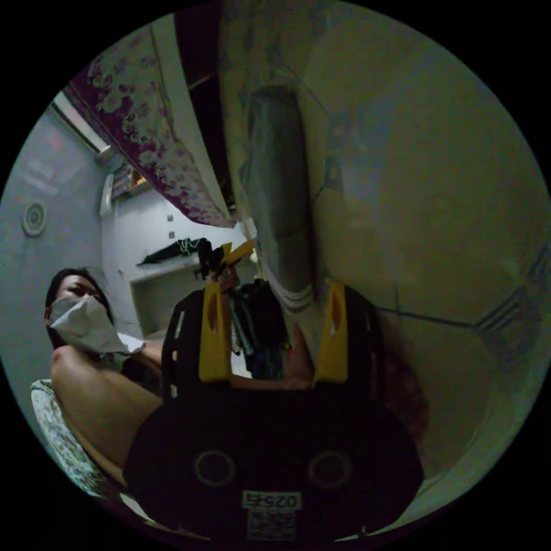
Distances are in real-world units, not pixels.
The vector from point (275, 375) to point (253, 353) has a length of 16.7 cm.
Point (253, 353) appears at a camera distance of 79.7 cm.
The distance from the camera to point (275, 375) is 78.1 cm.
